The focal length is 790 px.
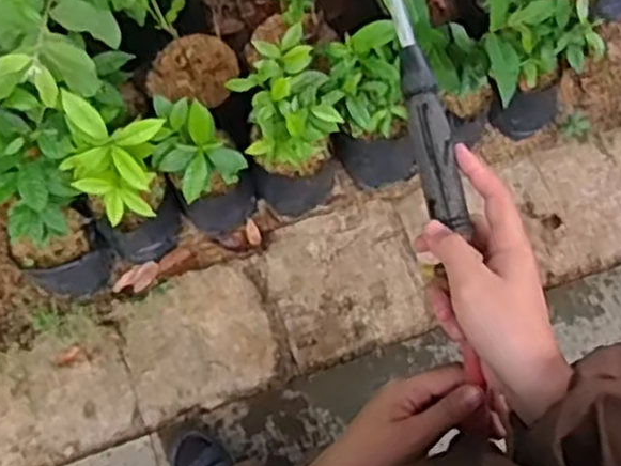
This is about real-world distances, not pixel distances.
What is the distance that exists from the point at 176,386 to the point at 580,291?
83.5 cm

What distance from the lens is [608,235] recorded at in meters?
1.660

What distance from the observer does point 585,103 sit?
1752 mm

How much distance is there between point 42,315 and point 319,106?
27.56 inches

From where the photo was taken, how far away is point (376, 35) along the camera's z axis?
142.5 centimetres

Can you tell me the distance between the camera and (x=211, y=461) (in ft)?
4.692

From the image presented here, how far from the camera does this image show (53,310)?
1.588 meters

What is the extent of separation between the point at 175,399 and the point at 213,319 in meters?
0.171

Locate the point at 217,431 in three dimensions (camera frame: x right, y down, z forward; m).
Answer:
(-0.174, 0.371, 1.477)

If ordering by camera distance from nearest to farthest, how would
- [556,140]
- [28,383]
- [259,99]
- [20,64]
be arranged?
[20,64] < [259,99] < [28,383] < [556,140]

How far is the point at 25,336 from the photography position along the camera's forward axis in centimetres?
157.3

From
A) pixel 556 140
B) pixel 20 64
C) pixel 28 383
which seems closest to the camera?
pixel 20 64

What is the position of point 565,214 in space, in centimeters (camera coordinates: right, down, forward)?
(54.9, -4.0, 167.2)

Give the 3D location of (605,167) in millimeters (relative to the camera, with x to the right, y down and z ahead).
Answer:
(649, -145, 1711)

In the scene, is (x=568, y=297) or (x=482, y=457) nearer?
(x=482, y=457)

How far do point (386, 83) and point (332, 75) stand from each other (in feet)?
0.335

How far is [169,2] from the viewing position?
1.458m

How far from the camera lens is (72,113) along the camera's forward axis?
1277 millimetres

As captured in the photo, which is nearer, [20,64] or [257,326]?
[20,64]

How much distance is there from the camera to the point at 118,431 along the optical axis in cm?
150.6

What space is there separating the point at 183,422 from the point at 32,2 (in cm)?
79.0

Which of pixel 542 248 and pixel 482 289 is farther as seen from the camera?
pixel 542 248

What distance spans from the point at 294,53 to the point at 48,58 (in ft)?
1.359
